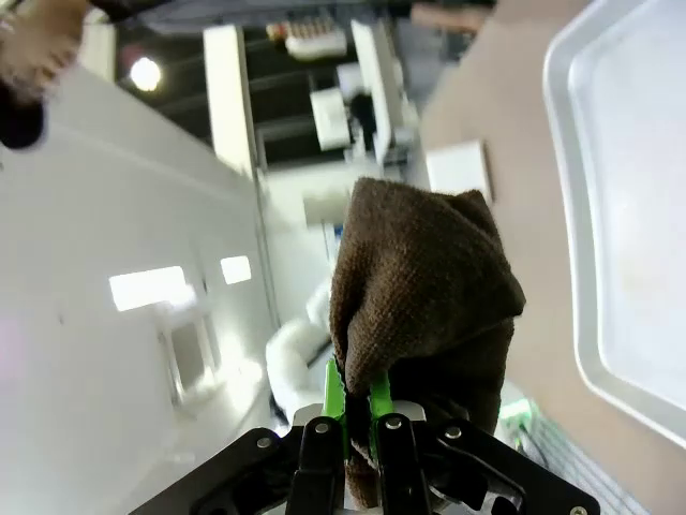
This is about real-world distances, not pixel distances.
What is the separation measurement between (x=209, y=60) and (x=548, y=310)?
619.9cm

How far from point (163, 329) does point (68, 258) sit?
1098mm

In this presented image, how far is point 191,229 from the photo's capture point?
357.7cm

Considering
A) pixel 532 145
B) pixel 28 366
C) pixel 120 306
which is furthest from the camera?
pixel 120 306

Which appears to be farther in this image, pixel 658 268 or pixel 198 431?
pixel 198 431

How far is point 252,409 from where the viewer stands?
4.211 meters

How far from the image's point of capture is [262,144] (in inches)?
230.98

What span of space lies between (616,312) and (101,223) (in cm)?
266.0

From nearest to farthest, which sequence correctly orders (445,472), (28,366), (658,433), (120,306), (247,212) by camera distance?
(445,472), (658,433), (28,366), (120,306), (247,212)

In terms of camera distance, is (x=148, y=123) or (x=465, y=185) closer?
(x=465, y=185)

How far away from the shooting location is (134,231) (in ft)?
8.562

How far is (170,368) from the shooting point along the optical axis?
109.12 inches

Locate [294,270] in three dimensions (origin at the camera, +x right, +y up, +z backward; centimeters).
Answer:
(-78.3, -11.3, -617.2)

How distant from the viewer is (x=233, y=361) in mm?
4009

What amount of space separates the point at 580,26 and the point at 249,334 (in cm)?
471.7

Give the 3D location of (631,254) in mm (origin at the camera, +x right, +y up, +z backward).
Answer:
(269, 8, -297)

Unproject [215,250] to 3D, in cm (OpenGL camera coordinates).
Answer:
(-138.7, 14.3, -411.0)

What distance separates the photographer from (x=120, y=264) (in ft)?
7.767

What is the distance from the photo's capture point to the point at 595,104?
30.5cm

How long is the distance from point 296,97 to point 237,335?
375.9 cm

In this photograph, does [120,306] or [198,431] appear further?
[198,431]

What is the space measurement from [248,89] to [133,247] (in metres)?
4.108

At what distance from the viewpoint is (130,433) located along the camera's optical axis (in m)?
2.055
